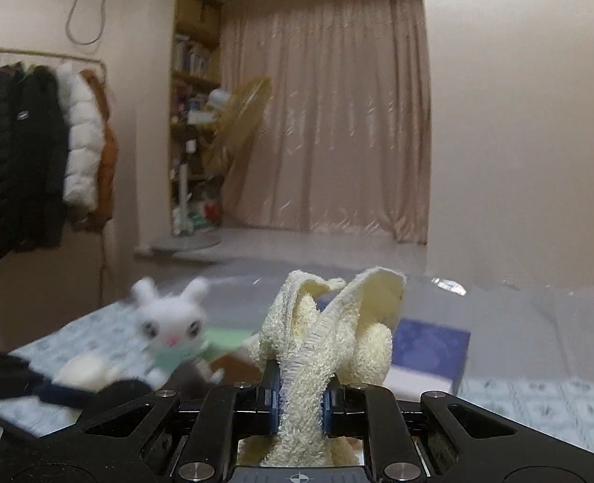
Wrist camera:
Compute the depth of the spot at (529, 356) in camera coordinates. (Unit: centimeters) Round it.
58 cm

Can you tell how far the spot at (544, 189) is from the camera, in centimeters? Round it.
102 cm

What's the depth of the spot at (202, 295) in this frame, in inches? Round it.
22 in

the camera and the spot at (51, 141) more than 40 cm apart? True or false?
True

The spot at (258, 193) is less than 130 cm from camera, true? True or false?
False

